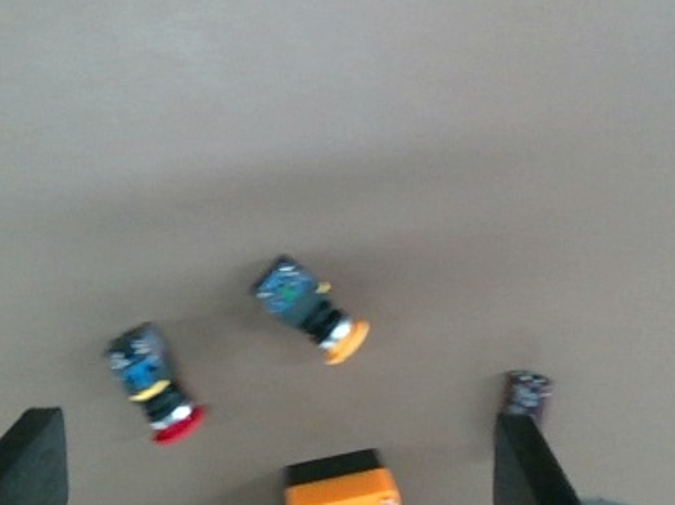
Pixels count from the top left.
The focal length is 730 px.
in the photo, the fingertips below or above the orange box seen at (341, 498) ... above
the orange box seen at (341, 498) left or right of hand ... right
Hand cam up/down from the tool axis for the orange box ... down
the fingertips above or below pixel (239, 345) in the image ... below
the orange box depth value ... 495 mm
